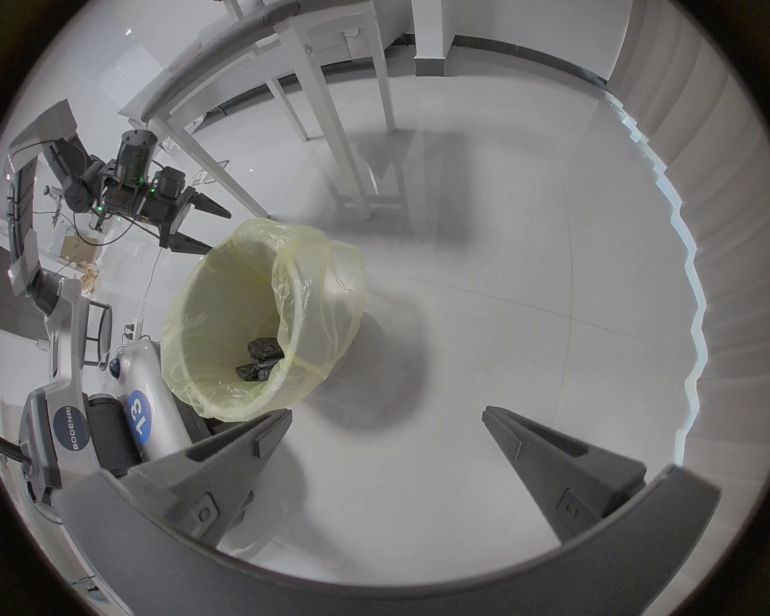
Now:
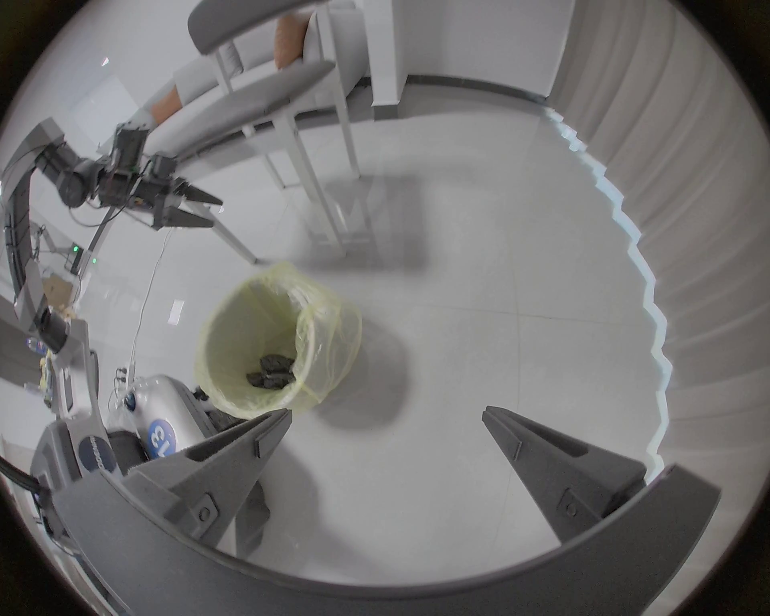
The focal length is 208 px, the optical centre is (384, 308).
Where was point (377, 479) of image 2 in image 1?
[375, 485]
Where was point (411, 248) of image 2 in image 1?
[450, 217]
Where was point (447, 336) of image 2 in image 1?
[483, 331]
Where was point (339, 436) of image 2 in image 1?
[338, 432]
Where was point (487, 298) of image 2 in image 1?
[536, 292]
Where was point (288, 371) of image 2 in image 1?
[281, 356]
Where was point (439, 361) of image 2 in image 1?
[469, 362]
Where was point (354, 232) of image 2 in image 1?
[384, 196]
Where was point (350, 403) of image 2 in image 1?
[355, 396]
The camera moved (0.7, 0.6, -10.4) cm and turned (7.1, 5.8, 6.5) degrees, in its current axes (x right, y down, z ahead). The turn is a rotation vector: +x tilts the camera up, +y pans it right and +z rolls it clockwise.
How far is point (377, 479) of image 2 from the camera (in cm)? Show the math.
Match in image 1: (375, 485)
Lens distortion: too large to triangulate
Estimated depth ~ 41.1 cm
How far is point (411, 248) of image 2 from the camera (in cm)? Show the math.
Match in image 1: (450, 217)
Lens distortion: small
Corrected for the turn = (450, 217) rotated by (-7.1, -5.8, -6.5) degrees = (417, 243)
Disparity in x = 417 - 411 = 6 px, too small to triangulate
Estimated depth ~ 59.7 cm
